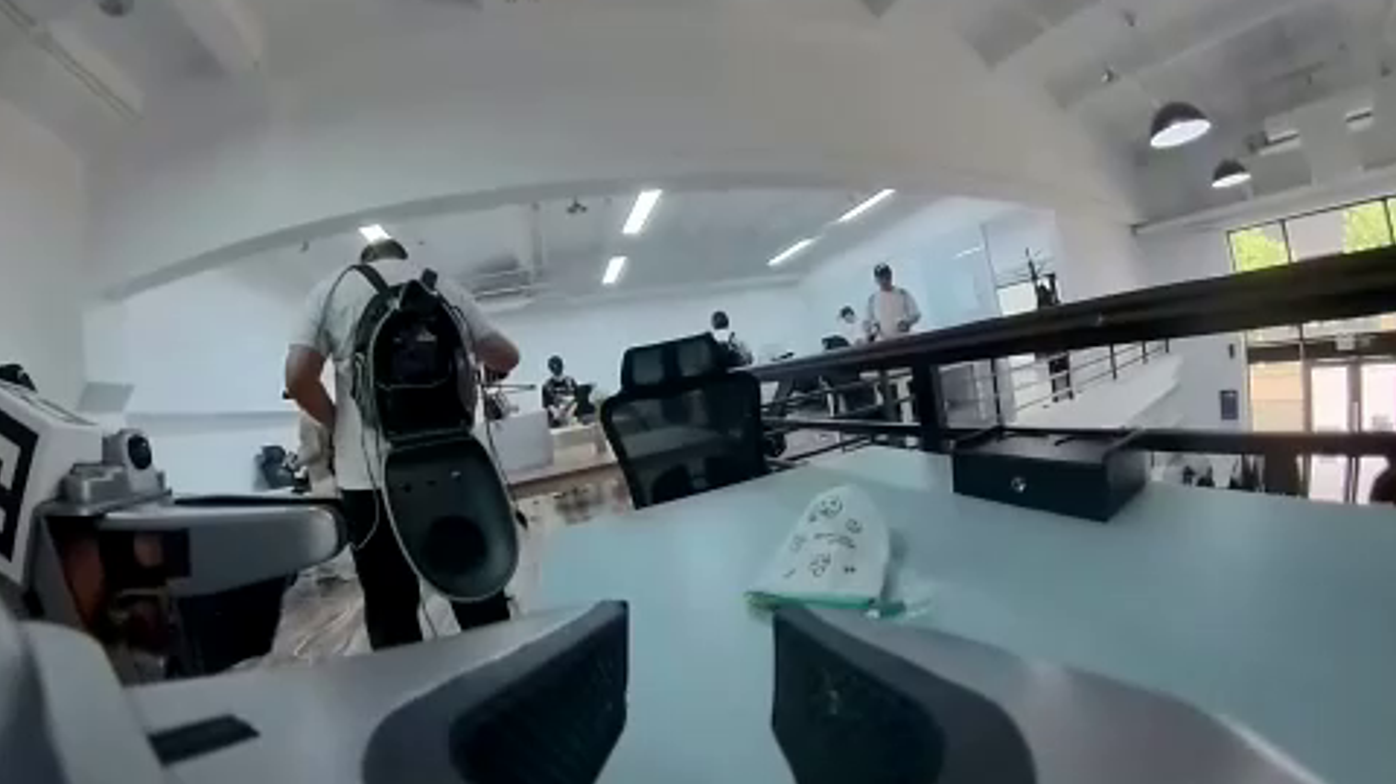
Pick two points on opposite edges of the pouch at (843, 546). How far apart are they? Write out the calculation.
True span ~ 12.6 cm
Opposite edges: (781, 543), (892, 549)
Apparent span = sqrt((892 - 781)**2 + (549 - 543)**2) = 111 px
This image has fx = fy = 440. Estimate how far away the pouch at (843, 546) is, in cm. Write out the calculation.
Distance = focal length * true span / apparent span = 440 * 12.6 / 111 = 49.9 cm
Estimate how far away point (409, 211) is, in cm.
201.3
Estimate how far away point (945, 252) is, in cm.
496.6
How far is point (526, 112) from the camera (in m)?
2.139
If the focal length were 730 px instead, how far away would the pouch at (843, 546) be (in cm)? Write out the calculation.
Distance = focal length * true span / apparent span = 730 * 12.6 / 111 = 82.9 cm
